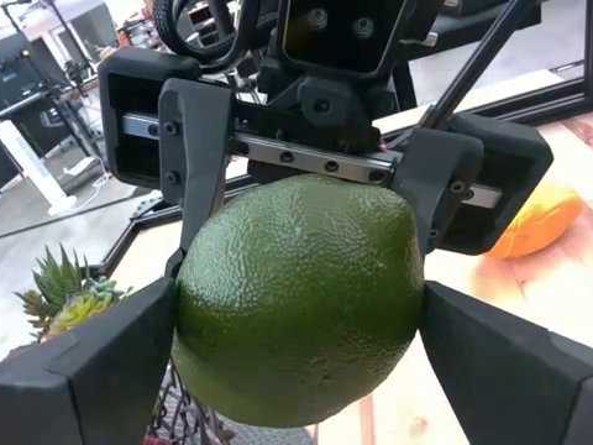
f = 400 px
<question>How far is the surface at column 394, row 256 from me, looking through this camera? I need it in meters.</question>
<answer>0.093 m.</answer>
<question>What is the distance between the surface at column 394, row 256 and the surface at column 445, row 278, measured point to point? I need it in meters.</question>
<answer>0.322 m.</answer>
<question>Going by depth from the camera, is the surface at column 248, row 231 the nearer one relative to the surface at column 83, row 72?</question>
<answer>Yes.</answer>
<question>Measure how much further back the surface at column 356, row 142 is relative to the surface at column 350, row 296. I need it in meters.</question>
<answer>0.085 m.</answer>
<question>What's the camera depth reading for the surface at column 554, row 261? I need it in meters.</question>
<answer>0.366 m.</answer>
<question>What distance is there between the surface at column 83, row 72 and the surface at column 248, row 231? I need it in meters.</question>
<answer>4.791 m.</answer>
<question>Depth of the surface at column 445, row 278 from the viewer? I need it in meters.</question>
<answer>0.389 m.</answer>
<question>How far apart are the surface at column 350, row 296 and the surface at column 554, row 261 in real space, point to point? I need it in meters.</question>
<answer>0.350 m.</answer>
